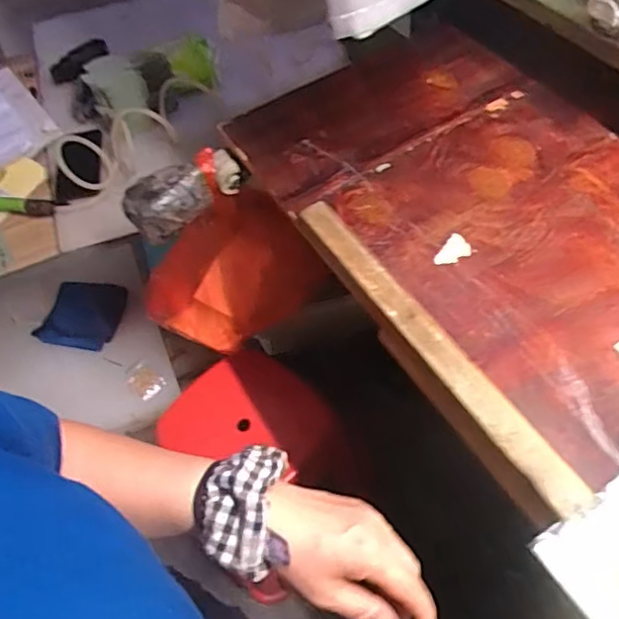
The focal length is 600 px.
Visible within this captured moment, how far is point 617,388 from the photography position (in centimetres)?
54.0

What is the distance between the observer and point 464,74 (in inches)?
31.40

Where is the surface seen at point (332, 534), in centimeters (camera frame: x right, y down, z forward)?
(1.5, 14.9, 39.8)

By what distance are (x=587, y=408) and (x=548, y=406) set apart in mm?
32

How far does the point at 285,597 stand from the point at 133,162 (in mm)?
921

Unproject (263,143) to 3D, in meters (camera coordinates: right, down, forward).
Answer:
(-0.057, -0.205, 0.741)

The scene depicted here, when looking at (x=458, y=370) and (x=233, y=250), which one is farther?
(x=233, y=250)

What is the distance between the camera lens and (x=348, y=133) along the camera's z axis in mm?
740

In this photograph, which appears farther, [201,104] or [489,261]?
[201,104]

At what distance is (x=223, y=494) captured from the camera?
40.7 cm

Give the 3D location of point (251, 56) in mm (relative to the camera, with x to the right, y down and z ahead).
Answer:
(-106, -460, 1093)

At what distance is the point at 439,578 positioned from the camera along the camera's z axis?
127.2 cm

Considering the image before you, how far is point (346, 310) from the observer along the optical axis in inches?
48.11

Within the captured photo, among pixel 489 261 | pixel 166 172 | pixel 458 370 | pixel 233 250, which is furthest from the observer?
pixel 233 250

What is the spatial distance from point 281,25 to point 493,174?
14.99 inches

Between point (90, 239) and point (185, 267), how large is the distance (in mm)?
151

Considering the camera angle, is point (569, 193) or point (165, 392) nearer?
point (569, 193)

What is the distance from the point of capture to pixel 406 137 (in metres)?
0.742

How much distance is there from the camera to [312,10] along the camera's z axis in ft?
2.599

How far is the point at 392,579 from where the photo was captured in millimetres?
396

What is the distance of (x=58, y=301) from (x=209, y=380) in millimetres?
462

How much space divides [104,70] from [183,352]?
0.606 m

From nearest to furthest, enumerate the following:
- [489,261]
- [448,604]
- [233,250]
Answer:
[489,261] → [233,250] → [448,604]
